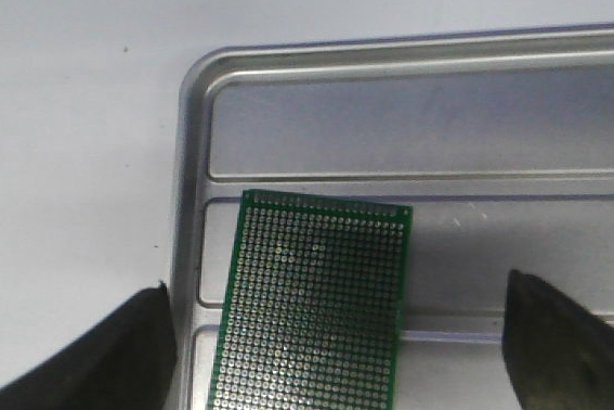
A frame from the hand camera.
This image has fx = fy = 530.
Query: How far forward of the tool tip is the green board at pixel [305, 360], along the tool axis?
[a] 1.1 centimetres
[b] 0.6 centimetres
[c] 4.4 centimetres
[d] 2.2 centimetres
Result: [c]
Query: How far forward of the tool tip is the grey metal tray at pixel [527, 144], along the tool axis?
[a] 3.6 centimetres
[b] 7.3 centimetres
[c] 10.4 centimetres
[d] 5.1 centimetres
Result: [b]
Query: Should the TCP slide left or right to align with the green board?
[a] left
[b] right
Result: [a]
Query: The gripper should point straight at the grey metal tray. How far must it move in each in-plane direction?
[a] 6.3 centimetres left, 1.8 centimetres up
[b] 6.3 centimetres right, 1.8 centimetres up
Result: [b]
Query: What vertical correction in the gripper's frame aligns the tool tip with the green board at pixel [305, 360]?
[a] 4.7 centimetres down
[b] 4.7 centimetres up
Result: [a]
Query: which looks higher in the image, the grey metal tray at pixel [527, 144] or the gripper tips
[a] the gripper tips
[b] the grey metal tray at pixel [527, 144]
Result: [b]
